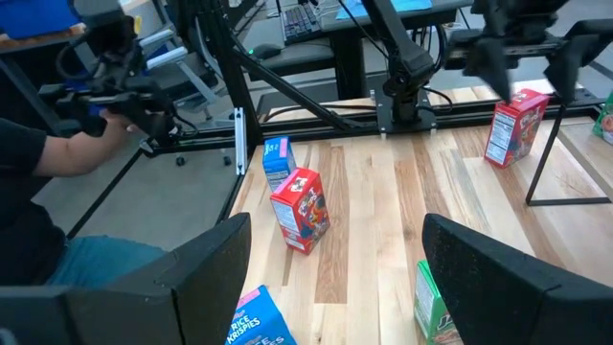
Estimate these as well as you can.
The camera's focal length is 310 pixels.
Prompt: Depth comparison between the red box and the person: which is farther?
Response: The person.

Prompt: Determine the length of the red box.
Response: 5.6 in.

